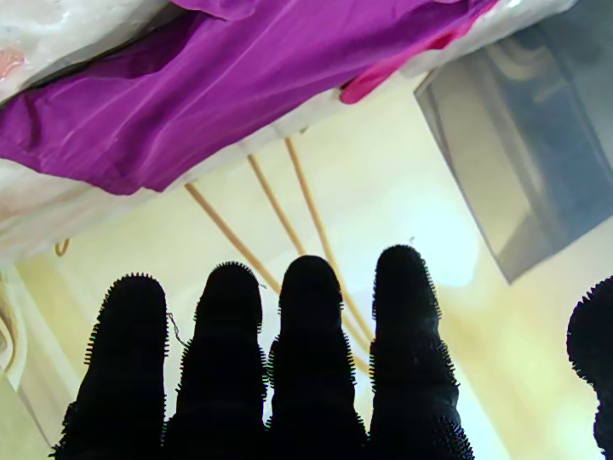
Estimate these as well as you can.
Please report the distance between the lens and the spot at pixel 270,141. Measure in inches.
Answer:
Approximately 25.8 in.
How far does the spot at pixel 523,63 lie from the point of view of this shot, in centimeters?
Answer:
Close to 85.2 cm.
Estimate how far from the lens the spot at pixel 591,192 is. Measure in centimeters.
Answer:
Looks like 87.8 cm.
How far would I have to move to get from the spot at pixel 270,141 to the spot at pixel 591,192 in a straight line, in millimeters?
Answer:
Estimated: 639 mm.
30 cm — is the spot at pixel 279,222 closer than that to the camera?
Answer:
No
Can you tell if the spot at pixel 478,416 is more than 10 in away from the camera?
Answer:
Yes
